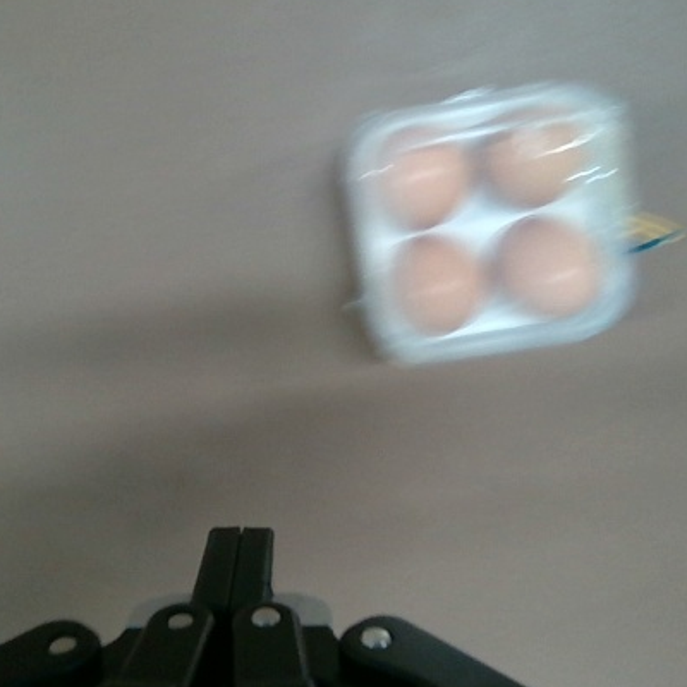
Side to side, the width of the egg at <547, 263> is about 1.5 inches.
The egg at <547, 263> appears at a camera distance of 10.3 inches.
